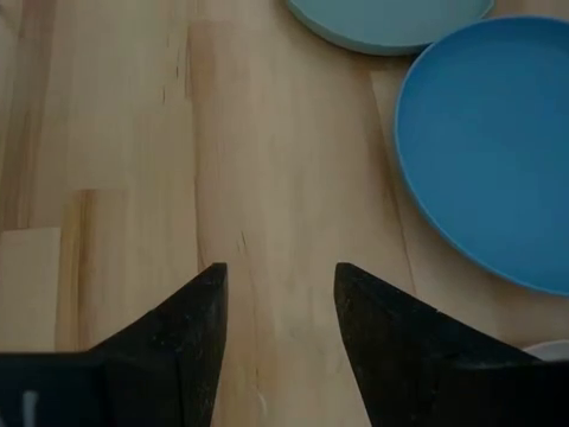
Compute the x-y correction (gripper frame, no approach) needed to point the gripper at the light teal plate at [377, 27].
Move the gripper 8.8 cm right and 9.4 cm up.
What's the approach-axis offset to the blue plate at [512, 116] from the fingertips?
Estimated 18.9 cm.
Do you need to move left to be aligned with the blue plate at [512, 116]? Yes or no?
No
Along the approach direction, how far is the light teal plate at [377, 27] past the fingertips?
It's 24.2 cm.
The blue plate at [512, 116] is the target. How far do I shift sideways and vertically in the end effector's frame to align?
The alignment correction needed for the blue plate at [512, 116] in gripper coordinates is 17.8 cm right and 3.0 cm up.
